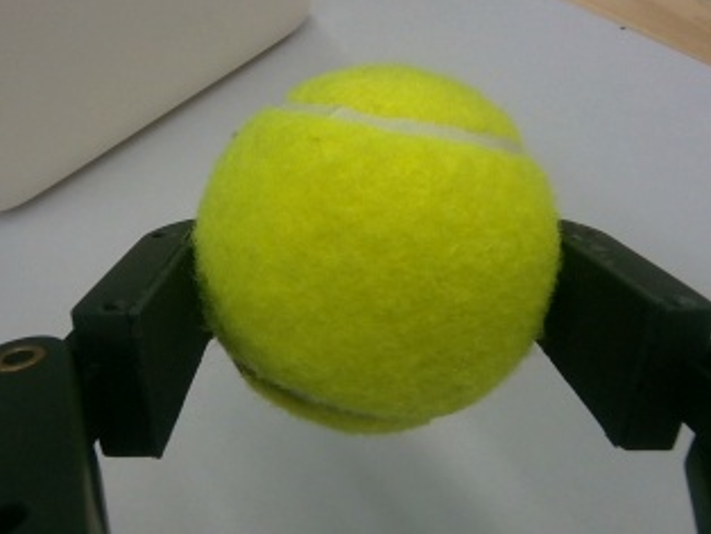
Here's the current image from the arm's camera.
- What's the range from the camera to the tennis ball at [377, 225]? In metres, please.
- Approximately 0.071 metres.
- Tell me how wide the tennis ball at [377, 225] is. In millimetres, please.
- Approximately 60 millimetres.
